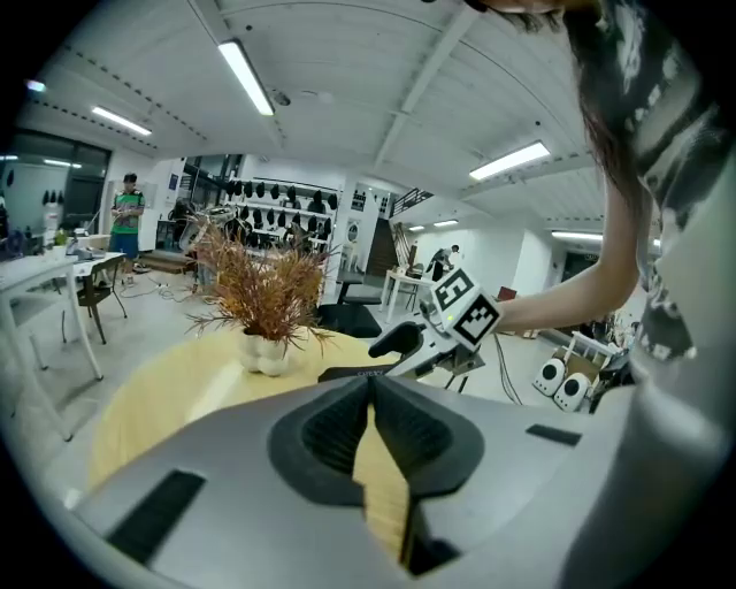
The distance between the lens and the surface at (467,163) is 2.24 meters.
Measured from the camera, the closer of the surface at (372,272) and the surface at (284,310) is the surface at (284,310).
The estimated depth of the surface at (324,160) from the camera is 2.80 meters.
